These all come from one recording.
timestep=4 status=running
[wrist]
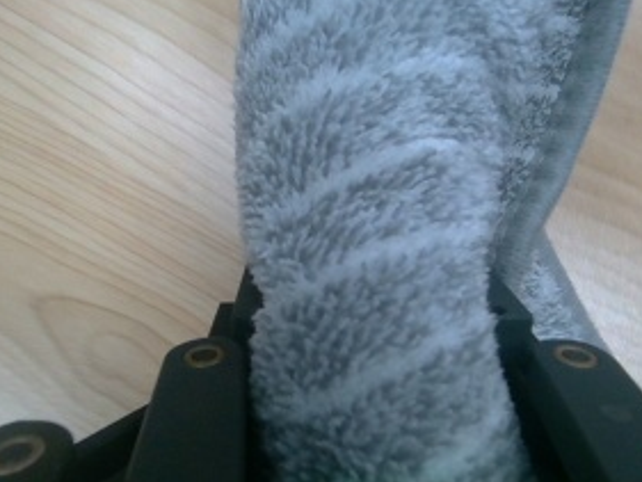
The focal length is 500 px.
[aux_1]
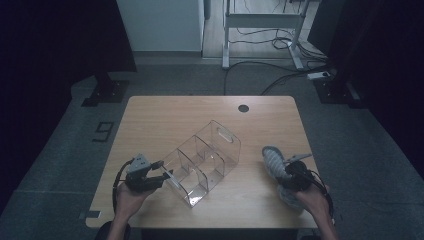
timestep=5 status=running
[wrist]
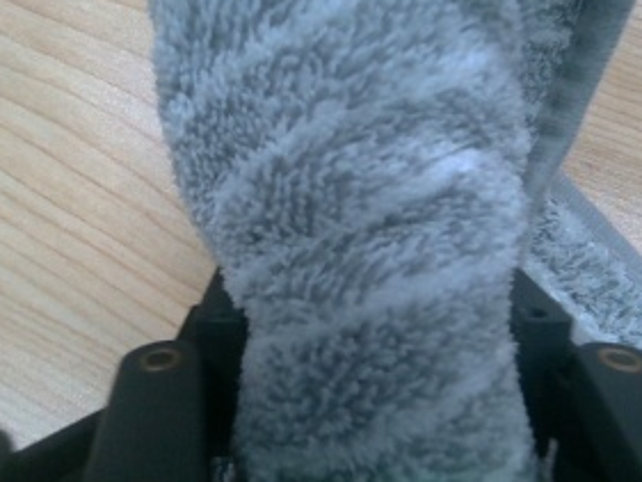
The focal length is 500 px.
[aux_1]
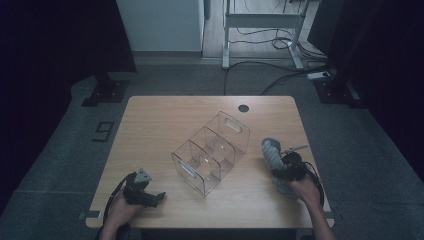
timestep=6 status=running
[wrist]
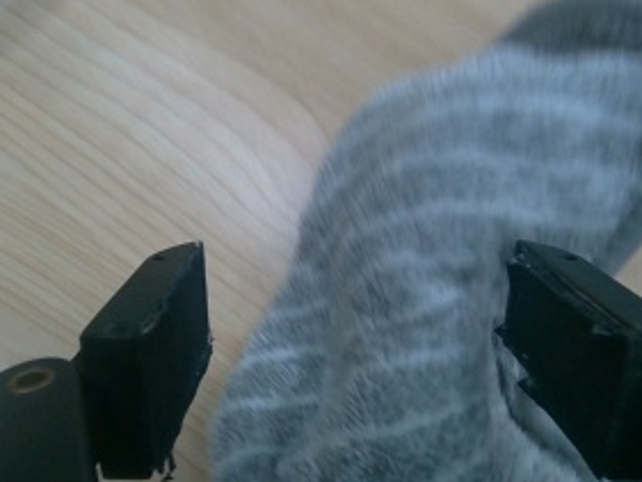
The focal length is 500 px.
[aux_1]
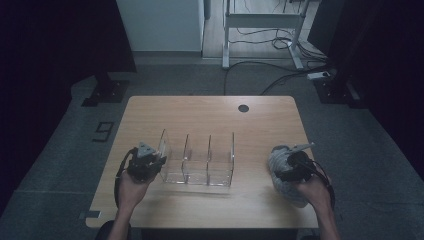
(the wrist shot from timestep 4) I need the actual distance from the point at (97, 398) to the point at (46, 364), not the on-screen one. ~18 mm.
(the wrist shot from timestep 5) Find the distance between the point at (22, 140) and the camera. ~136 mm.
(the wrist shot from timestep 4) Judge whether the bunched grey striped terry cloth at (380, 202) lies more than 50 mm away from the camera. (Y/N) Y.
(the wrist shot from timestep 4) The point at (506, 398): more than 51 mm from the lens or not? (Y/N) Y.
